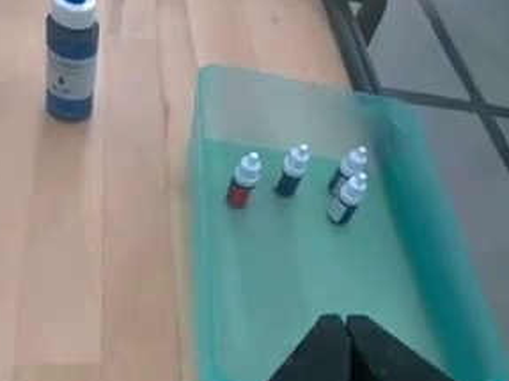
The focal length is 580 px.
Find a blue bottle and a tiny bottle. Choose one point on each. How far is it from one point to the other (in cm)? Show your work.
Blue bottle: at (73, 22), depth ≈ 37.7 cm
Tiny bottle: at (293, 169), depth ≈ 44.4 cm
Offset in the image plane ≈ 17.1 cm
Depth offset = 44.4 - 37.7 = 6.7 cm
Distance = sqrt(offset in the image plane^2 + depth offset^2) = sqrt(17.1^2 + 6.7^2) = 18.4 cm
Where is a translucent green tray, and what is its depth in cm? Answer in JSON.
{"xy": [289, 268], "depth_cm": 42.5}
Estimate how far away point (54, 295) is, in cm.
35.2
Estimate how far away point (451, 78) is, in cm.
246.7
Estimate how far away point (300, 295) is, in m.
0.413
